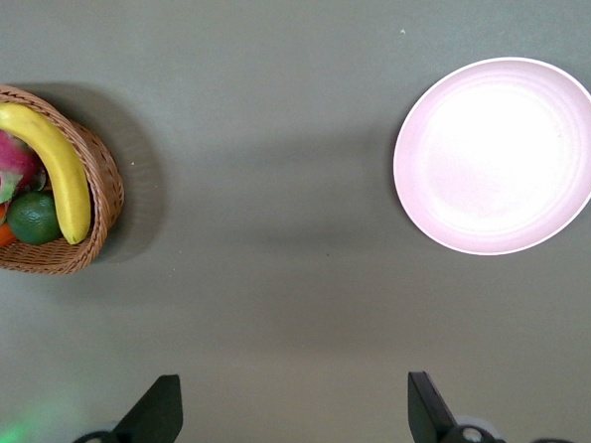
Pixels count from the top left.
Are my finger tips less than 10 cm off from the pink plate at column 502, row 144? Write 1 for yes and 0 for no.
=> 0
